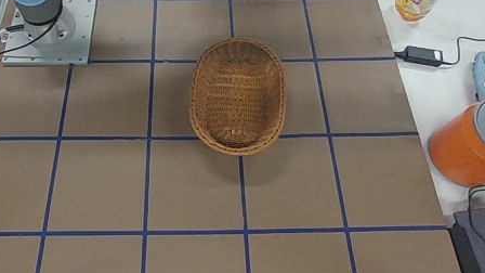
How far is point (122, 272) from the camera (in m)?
0.905
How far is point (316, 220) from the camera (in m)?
0.953
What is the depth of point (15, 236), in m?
0.944
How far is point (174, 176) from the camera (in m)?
1.013
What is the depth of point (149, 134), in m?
1.065
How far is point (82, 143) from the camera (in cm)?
105.6
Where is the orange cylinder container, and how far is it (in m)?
(483, 141), 0.919 m
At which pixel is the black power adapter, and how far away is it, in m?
(432, 57), 1.253 m
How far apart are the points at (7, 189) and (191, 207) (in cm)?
46.3
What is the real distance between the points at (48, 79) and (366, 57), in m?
0.933
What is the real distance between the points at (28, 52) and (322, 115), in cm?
86.1
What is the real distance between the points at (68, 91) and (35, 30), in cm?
20.1
